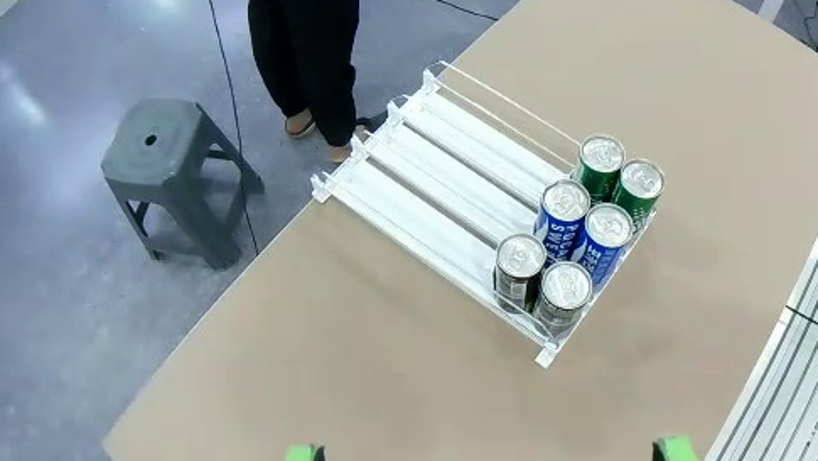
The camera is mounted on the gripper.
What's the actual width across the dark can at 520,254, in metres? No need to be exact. Roughly 0.04 metres.
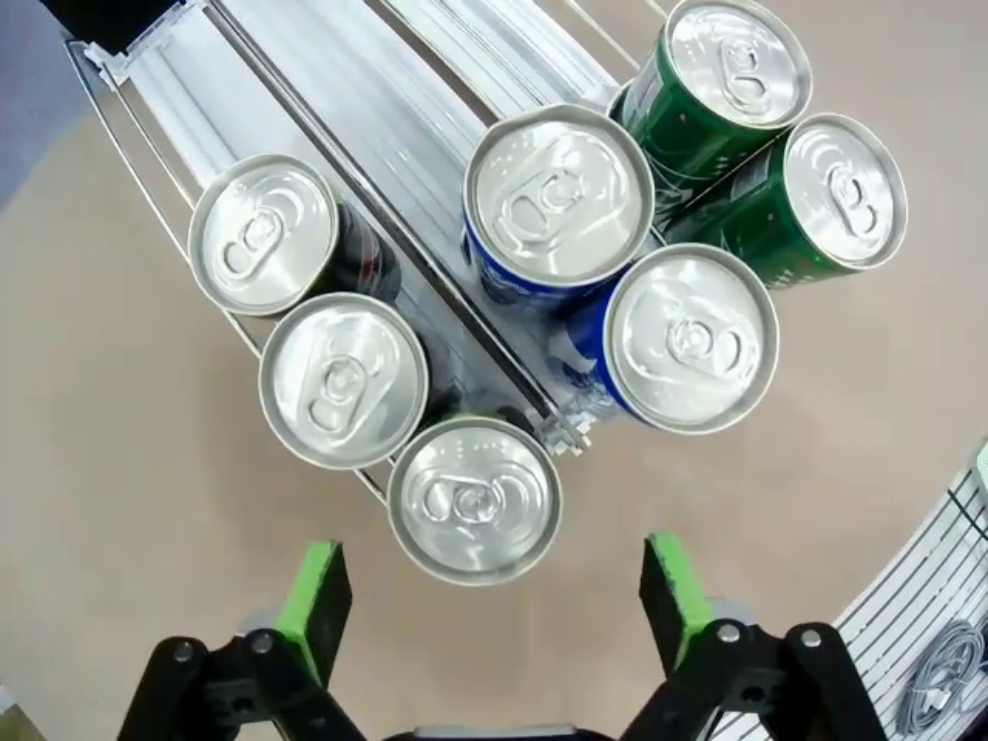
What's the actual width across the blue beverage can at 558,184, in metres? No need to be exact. Roughly 0.05 metres.
